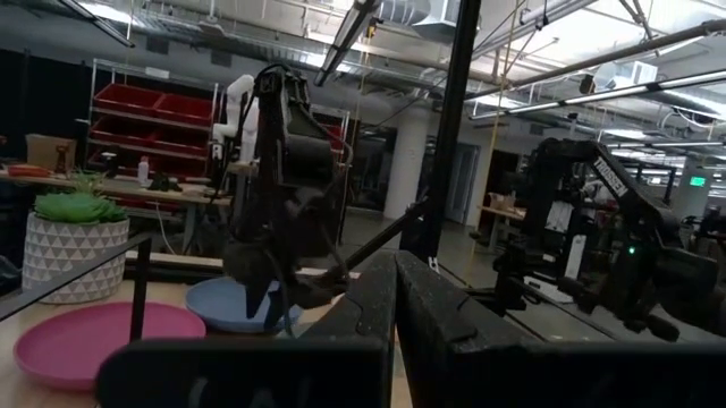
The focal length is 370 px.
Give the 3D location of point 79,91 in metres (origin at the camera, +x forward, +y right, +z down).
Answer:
(3.389, -2.667, -1.081)

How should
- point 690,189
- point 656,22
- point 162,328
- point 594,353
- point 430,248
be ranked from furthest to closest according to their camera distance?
point 690,189 > point 656,22 > point 430,248 > point 162,328 > point 594,353

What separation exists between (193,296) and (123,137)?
11.255ft

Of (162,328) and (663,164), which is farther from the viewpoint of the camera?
(663,164)

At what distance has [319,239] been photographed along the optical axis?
440 millimetres

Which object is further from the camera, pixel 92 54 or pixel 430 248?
pixel 92 54

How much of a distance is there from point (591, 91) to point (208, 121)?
4166mm

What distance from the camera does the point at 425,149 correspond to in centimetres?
478.9

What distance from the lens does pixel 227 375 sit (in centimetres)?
3.5

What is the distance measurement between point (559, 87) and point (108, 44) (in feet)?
16.588

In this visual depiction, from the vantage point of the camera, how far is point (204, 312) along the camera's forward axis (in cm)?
59.7

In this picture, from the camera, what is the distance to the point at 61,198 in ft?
1.953

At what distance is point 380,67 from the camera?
461.4 centimetres

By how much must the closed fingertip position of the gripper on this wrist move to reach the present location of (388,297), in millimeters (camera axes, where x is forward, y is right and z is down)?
(-34, -5, 0)

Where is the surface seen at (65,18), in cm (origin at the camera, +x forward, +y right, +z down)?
(371.5, -307.1, -192.5)

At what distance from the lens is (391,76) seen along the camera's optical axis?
4.673m

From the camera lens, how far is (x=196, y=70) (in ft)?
13.656

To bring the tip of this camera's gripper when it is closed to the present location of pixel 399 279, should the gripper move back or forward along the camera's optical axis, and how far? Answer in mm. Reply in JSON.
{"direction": "back", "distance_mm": 20}

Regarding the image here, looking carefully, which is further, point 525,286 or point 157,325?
point 525,286

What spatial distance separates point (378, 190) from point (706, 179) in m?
3.799

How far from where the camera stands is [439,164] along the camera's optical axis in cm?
83.3

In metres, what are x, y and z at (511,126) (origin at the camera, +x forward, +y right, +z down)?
(4.571, 1.812, -1.007)

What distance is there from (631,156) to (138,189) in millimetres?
5202

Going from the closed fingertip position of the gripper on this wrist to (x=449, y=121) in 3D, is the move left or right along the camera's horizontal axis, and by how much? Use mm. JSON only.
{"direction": "right", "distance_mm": 177}

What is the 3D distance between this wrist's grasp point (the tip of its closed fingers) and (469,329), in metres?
0.049

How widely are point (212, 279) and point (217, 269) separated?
11.1 centimetres

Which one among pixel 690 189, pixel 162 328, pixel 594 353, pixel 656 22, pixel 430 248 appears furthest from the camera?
pixel 690 189
